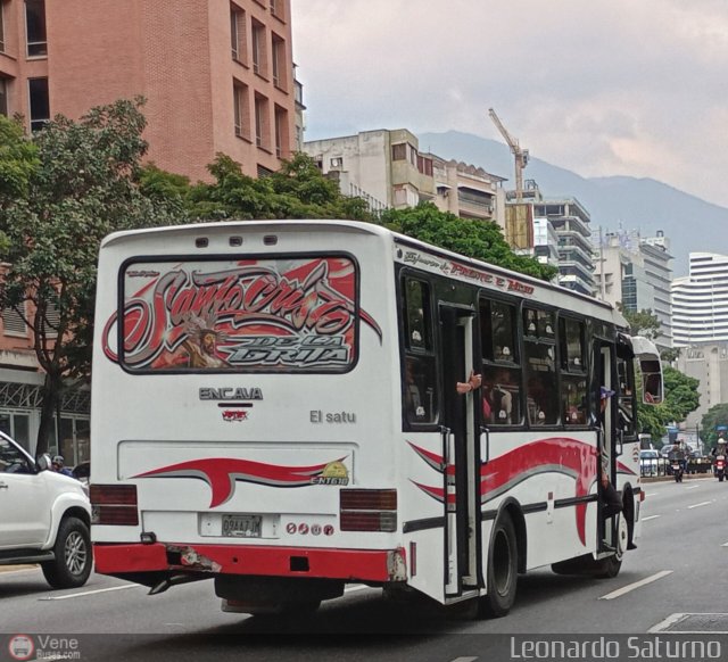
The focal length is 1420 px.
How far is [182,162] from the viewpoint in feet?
165

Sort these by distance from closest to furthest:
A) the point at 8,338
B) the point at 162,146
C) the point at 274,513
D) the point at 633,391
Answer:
1. the point at 274,513
2. the point at 633,391
3. the point at 8,338
4. the point at 162,146

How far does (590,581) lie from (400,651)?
19.6 ft

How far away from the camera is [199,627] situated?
39.5 ft

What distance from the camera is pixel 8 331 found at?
42625 millimetres

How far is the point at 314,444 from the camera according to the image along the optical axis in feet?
33.6

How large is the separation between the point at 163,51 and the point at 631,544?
37956 millimetres

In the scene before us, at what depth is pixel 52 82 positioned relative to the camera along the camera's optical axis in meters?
50.7

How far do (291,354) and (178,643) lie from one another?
2.48 m

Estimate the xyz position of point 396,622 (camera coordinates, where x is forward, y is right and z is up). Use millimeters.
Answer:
(12086, 275, -2475)

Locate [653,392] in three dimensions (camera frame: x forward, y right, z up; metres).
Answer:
(17.20, 3.50, -0.75)

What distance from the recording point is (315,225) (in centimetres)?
1042

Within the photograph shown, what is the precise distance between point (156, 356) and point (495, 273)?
3.31 meters

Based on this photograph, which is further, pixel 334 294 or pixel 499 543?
pixel 499 543

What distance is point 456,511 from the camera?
11.4 metres

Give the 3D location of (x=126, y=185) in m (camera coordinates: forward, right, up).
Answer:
(32.28, -5.37, 3.29)

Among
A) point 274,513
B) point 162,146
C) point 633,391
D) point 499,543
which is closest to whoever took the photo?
point 274,513

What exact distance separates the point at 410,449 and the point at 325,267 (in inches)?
57.6

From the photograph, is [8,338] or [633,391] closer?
[633,391]

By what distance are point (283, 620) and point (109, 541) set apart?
2.23 m

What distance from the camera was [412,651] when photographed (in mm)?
10375

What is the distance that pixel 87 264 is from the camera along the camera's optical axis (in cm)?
3086

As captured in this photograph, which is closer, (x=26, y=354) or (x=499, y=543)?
(x=499, y=543)
